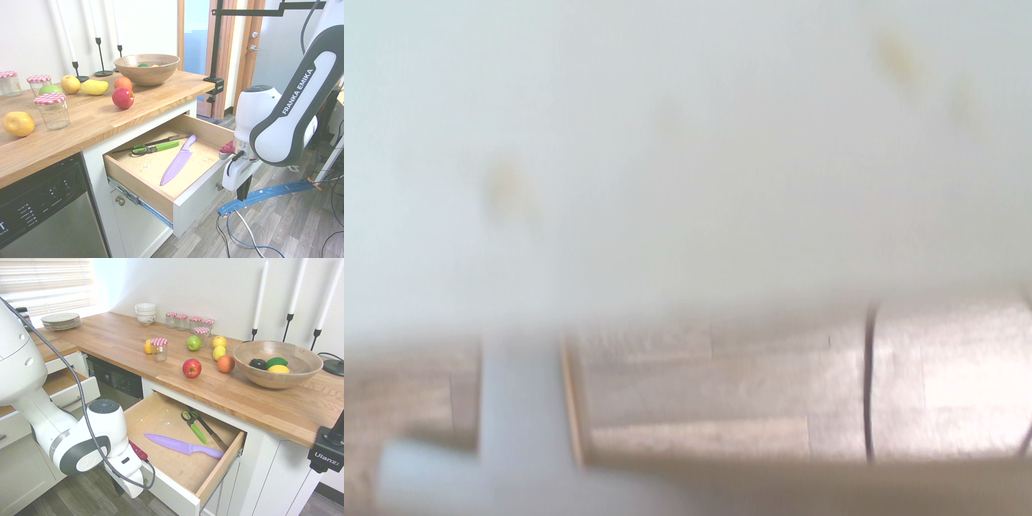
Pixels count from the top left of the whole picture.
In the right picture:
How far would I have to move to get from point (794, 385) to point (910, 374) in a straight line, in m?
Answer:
~0.118 m
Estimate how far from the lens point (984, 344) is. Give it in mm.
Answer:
~848 mm
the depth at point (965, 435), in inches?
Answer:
~33.3 in
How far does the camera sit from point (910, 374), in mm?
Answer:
~846 mm
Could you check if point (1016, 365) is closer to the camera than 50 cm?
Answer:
no
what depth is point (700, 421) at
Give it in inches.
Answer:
~33.1 in
